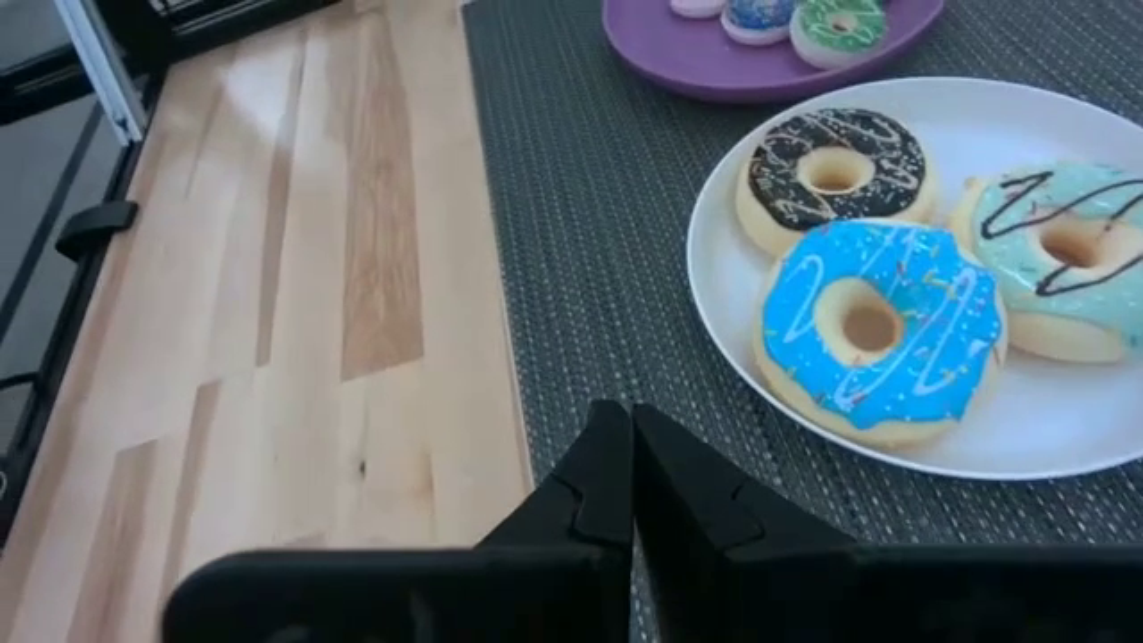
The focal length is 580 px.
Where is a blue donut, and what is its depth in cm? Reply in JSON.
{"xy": [915, 384], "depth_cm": 19.2}
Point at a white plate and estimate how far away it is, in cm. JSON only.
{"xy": [1058, 427], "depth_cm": 19.4}
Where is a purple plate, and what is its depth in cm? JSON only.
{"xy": [681, 50], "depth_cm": 35.4}
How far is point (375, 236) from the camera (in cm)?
34.4
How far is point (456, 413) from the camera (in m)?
0.268
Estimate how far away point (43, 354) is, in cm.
35.9
